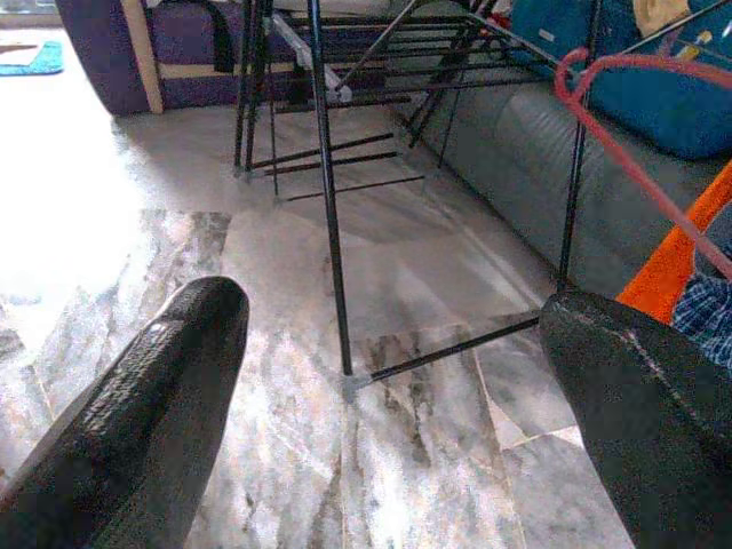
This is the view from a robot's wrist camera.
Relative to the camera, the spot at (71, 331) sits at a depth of 92.1 centimetres.
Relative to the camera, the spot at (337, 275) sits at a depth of 76.6 centimetres.
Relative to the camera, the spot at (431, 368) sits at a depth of 94.8 centimetres.
